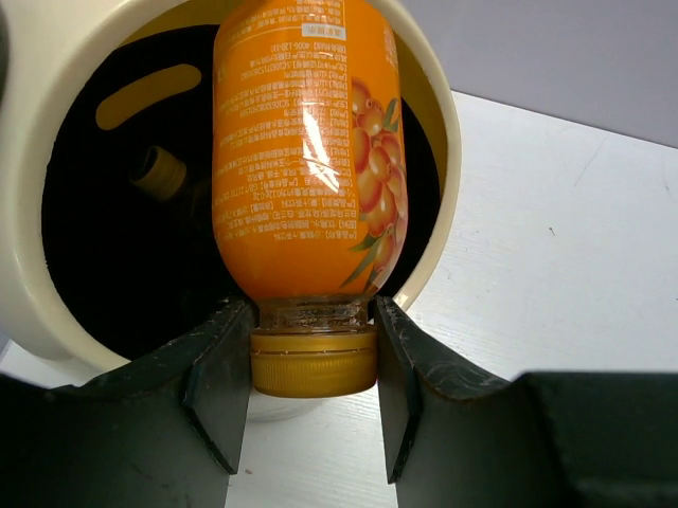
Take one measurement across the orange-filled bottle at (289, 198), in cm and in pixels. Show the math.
Physical size ≈ 6.2 cm
Edge pixels: (213, 198), (407, 198)
Size in pixels = 407 - 213 = 194 px
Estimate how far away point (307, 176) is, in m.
0.120
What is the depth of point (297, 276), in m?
0.120
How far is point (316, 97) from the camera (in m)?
0.123
